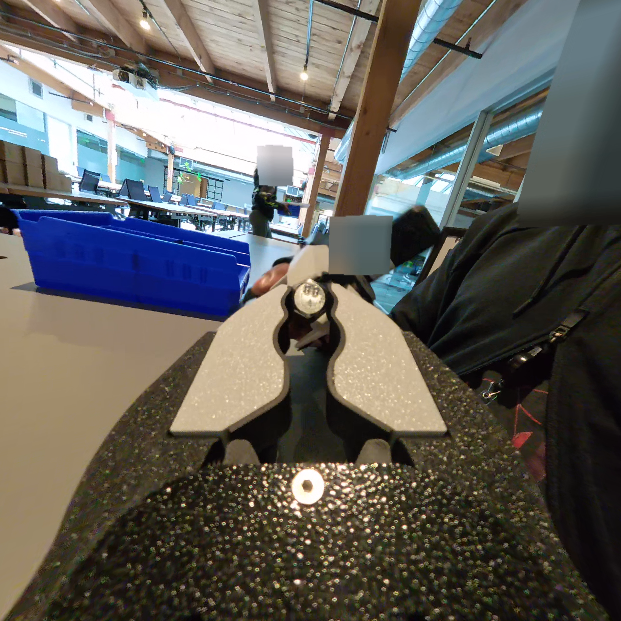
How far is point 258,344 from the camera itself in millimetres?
90

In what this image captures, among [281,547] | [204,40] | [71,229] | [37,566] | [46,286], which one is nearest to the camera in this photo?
[281,547]

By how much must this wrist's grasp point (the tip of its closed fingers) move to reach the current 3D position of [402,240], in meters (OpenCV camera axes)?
(0.088, -0.057, 0.105)

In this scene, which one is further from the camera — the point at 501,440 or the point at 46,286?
the point at 46,286

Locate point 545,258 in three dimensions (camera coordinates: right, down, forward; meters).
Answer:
(0.223, -0.049, 0.248)

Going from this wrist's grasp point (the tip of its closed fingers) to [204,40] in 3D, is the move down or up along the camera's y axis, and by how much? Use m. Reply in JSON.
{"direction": "up", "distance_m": 4.384}

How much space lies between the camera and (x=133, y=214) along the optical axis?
379.9 cm

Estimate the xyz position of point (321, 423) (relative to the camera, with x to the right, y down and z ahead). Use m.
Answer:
(0.010, 0.106, 0.244)

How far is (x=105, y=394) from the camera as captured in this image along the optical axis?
21.7 cm

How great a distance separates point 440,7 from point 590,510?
300.5cm

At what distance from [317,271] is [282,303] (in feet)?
0.20

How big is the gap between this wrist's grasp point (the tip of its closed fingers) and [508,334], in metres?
0.21

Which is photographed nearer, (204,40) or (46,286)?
(46,286)

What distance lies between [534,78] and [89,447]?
10.748ft

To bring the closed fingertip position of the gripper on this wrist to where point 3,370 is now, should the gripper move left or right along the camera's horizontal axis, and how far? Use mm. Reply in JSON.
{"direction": "left", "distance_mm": 253}

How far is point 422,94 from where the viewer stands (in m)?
3.84

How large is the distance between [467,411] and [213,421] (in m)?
0.07

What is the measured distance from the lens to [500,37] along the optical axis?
2.51 m

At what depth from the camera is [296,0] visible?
311.8cm

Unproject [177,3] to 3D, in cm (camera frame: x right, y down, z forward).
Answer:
(-181.1, -418.0, 354.6)

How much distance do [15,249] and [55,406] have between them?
51.1 cm

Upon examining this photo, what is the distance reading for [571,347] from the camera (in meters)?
0.20

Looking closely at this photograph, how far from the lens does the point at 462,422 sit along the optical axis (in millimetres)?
66

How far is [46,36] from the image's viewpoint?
4.41 metres

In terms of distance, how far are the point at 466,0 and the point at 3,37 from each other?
23.317 ft

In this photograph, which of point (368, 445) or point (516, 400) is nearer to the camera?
point (368, 445)

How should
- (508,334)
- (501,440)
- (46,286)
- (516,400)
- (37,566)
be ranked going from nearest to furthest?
1. (501,440)
2. (37,566)
3. (516,400)
4. (508,334)
5. (46,286)
